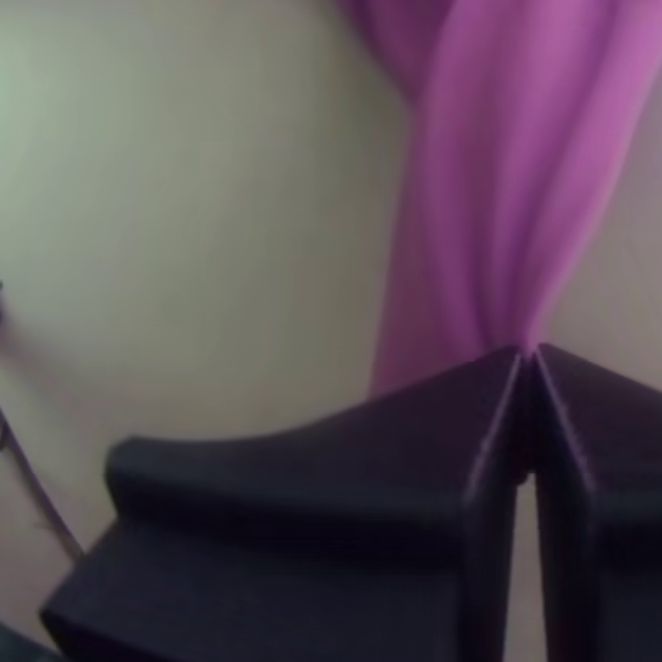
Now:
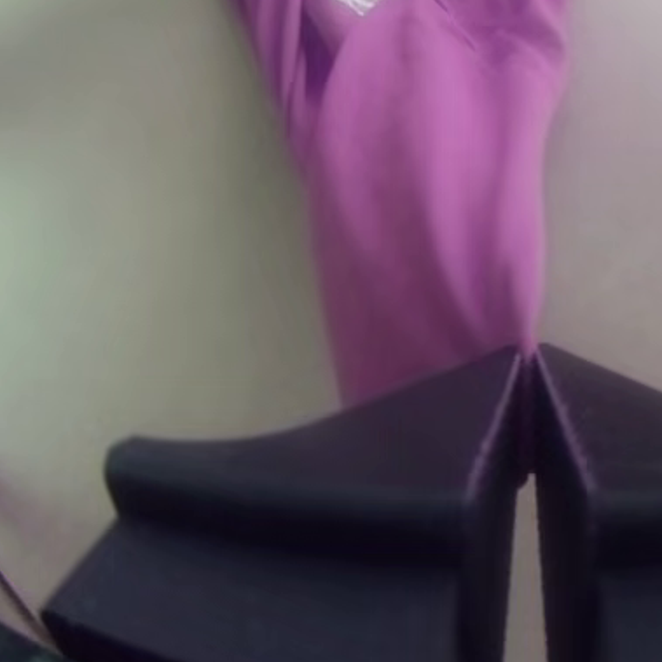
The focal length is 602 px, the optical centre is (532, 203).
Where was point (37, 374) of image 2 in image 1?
[99, 243]
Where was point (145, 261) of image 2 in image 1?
[243, 145]
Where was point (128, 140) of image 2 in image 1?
[241, 22]
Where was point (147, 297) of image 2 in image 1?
[238, 183]
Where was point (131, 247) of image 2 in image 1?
[229, 129]
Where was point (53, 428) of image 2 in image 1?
[106, 301]
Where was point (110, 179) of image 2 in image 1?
[216, 57]
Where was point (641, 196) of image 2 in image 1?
out of view
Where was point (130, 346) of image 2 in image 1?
[210, 229]
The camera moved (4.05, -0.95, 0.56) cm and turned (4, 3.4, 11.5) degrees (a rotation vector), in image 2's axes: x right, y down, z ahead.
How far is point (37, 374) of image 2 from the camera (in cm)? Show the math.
Same point in image 1: (99, 243)
Lens distortion: too large to triangulate
Depth ≈ 25.2 cm
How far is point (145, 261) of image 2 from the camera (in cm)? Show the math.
Same point in image 1: (243, 145)
Lens distortion: too large to triangulate
Depth ≈ 28.7 cm
